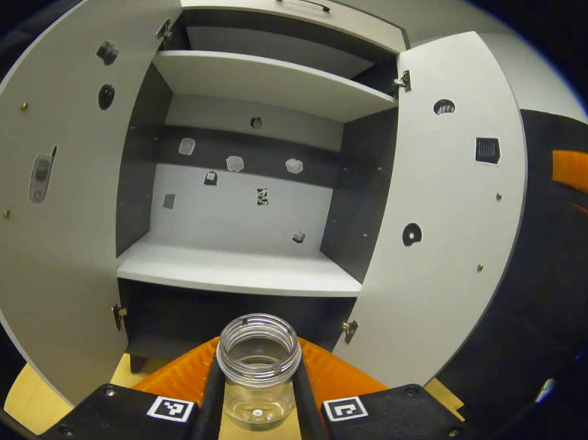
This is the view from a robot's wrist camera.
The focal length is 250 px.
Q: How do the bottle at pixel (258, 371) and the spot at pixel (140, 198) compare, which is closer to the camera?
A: The bottle at pixel (258, 371) is the nearer one.
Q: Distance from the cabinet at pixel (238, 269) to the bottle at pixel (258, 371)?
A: Best guess: 13.2 inches.
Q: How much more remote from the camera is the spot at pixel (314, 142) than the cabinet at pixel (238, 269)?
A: Just about 7.3 inches.
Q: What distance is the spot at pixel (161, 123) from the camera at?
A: Depth: 17.8 inches.
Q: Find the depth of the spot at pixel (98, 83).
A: It's 5.8 inches away.
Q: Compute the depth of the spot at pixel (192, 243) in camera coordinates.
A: 21.1 inches.
